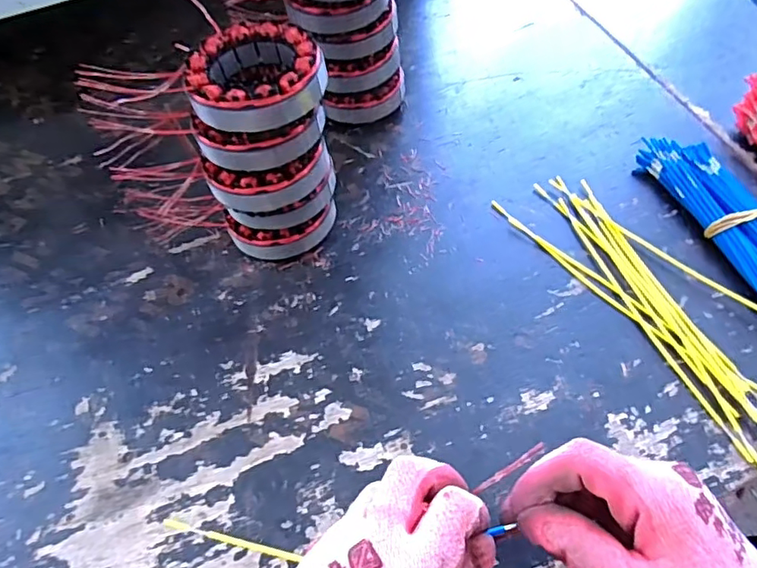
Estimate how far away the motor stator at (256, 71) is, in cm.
35.2
